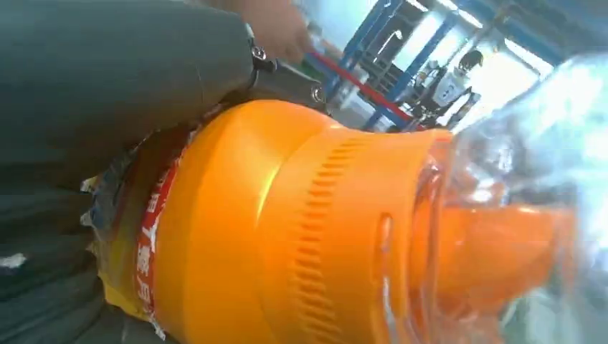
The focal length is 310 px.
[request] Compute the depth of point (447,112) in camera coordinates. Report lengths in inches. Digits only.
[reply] 115.4
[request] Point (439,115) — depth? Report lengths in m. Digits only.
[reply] 2.942
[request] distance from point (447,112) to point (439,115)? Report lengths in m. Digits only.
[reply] 0.071
